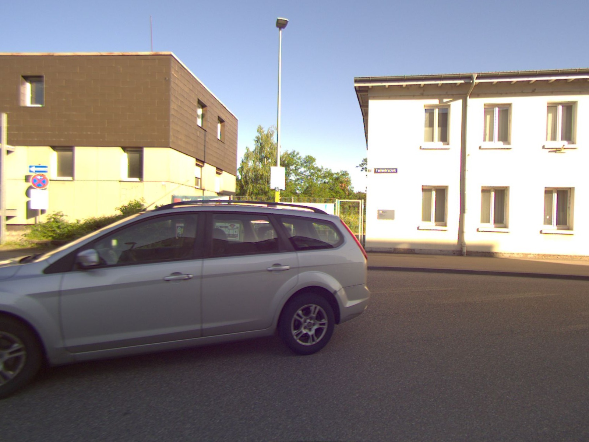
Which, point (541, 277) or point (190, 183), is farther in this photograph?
point (190, 183)

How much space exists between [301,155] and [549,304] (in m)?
43.1

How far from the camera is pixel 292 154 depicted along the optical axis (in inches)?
1910

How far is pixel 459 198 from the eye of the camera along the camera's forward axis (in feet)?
44.4

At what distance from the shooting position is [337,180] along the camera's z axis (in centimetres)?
4885

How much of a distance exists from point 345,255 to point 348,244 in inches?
6.9

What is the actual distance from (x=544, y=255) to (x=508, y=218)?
178 centimetres

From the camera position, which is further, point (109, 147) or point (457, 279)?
point (109, 147)

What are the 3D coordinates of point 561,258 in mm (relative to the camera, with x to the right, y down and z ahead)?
(9406, 1259, 12153)

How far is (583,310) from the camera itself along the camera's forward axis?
19.0ft

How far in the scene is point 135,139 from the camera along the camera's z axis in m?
15.2

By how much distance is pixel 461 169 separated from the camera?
13.5 metres

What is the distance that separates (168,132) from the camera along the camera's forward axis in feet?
50.0

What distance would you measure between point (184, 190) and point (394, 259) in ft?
46.7

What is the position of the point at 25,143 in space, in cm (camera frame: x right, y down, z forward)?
(-1110, -310, 1584)

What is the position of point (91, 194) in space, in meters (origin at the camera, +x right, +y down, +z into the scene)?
(-8.29, -1.04, 15.53)

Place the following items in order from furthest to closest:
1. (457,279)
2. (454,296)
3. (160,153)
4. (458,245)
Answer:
(160,153) > (458,245) > (457,279) > (454,296)

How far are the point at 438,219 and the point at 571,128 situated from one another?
18.2 feet

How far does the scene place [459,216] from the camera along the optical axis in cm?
1351

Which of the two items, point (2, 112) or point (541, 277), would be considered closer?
point (541, 277)

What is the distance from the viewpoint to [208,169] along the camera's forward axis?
789 inches

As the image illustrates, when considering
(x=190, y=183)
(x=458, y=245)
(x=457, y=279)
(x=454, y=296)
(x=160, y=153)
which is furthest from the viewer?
(x=190, y=183)

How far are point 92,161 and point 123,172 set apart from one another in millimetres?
1183
